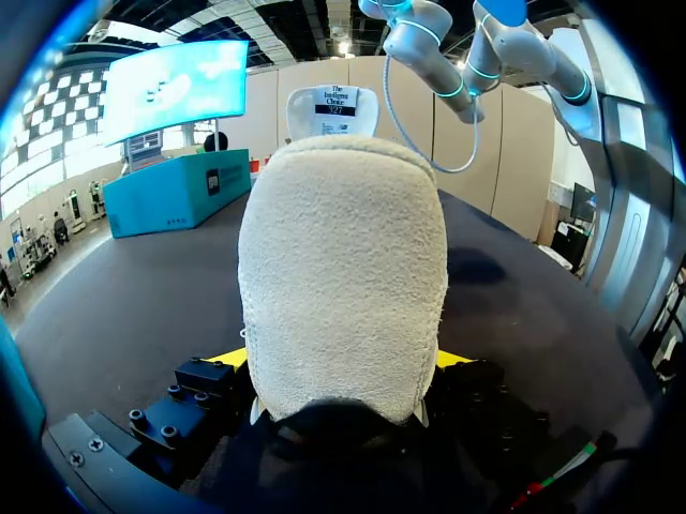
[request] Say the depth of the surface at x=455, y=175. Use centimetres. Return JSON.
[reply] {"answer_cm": 198.0}
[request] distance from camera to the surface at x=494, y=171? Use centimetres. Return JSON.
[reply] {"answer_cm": 186.5}
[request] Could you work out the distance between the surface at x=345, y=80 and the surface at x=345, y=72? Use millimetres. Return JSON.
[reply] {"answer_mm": 103}
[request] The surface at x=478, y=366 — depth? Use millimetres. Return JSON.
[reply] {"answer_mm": 67}
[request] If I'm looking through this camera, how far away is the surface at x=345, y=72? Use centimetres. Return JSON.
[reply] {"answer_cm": 165.6}
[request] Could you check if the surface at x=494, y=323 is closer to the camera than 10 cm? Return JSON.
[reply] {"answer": false}
